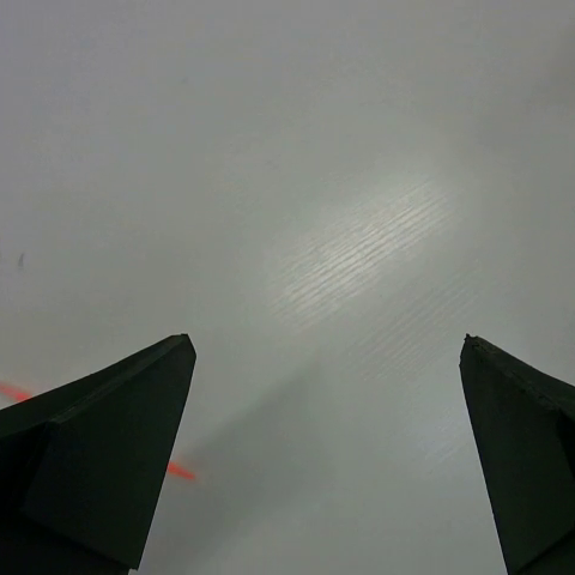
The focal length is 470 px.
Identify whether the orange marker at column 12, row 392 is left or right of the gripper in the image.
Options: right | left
left
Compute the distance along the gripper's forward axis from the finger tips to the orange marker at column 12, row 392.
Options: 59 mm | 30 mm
59 mm
